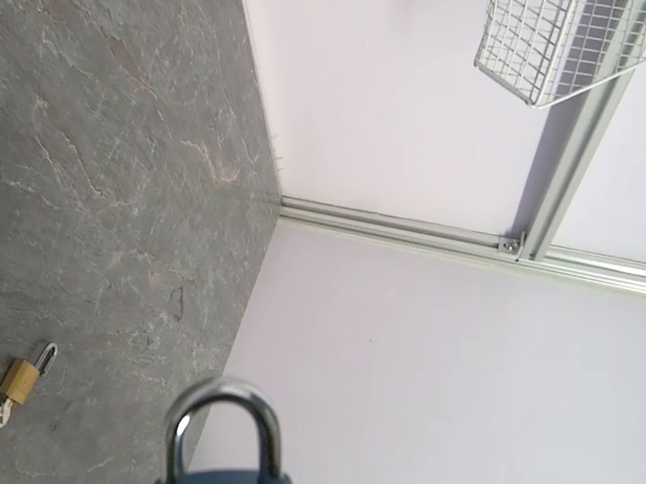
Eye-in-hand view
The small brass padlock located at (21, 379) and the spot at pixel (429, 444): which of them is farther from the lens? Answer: the spot at pixel (429, 444)
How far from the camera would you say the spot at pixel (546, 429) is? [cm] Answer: about 80.0 cm
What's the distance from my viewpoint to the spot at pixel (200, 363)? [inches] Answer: about 27.0 in
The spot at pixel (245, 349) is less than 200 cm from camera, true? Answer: yes
